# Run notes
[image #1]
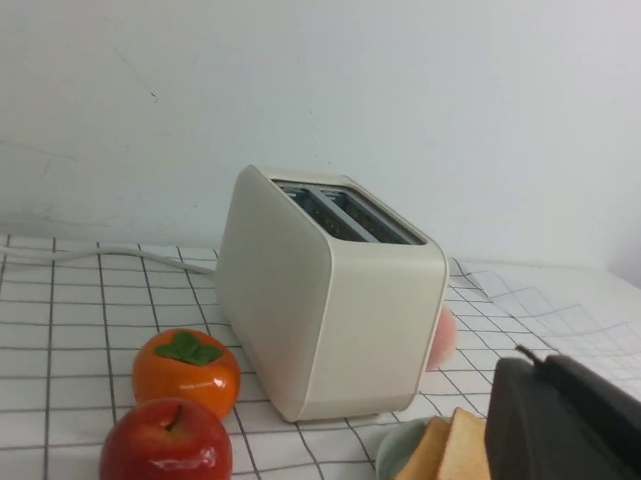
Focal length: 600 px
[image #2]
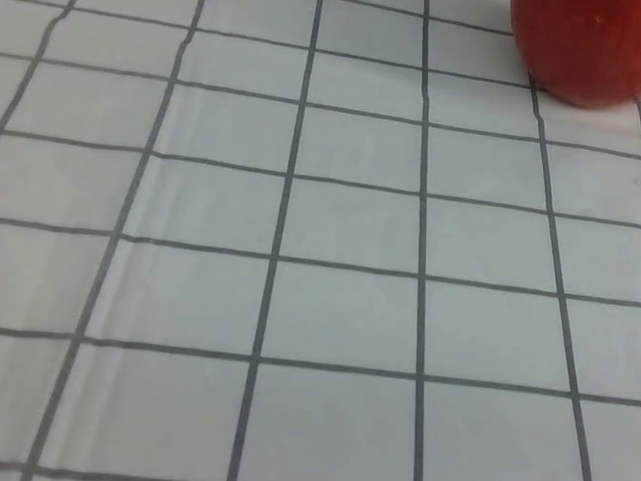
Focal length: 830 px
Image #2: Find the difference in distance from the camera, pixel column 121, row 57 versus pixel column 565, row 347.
Around 0.062 m.

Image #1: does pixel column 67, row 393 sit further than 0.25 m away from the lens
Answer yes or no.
Yes.

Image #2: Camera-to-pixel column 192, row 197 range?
Around 0.261 m.

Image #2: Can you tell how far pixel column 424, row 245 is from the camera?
Around 0.260 m.

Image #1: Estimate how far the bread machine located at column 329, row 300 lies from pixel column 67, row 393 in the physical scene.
Around 0.210 m.

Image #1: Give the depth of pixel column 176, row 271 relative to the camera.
Around 0.688 m.

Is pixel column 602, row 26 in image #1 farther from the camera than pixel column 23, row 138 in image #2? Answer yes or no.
Yes.

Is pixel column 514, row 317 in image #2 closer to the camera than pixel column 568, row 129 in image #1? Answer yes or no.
Yes.

